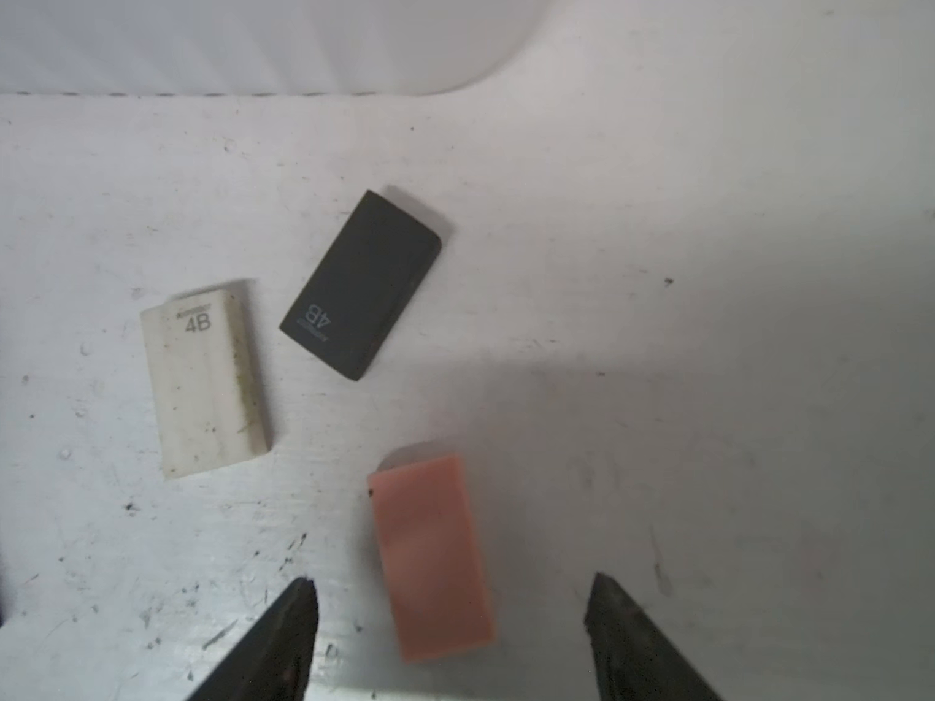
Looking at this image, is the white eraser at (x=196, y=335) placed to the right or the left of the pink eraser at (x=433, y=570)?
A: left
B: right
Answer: A
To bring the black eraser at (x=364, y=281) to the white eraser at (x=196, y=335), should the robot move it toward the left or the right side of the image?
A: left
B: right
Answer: A
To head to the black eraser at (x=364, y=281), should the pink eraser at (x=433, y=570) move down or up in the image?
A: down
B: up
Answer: B
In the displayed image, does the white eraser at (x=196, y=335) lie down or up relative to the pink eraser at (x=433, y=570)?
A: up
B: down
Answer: A
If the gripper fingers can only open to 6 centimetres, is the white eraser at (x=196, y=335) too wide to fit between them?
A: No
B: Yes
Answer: A
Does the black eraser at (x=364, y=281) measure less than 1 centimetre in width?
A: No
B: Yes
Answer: A
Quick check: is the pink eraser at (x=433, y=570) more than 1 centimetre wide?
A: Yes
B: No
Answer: A
